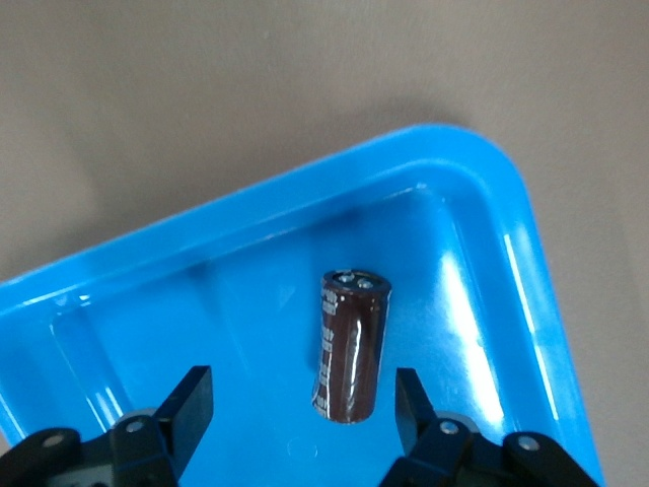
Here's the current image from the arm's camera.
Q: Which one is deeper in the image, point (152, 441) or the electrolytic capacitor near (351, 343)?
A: electrolytic capacitor near (351, 343)
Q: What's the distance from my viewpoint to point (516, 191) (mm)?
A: 136
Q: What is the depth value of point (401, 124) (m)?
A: 0.168
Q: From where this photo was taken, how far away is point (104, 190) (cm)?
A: 19.2
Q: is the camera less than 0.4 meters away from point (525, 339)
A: Yes
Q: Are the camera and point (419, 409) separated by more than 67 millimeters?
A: Yes
